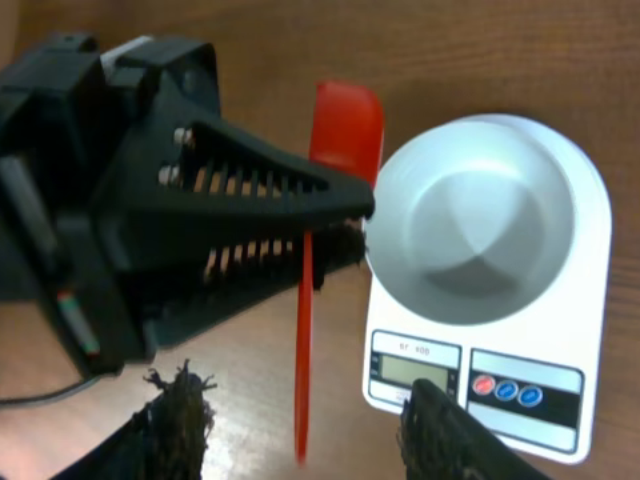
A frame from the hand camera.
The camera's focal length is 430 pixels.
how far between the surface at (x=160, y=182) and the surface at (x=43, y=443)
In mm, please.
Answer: 650
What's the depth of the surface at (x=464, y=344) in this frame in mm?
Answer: 305
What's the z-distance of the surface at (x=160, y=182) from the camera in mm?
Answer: 116
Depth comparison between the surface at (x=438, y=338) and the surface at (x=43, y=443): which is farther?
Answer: surface at (x=43, y=443)
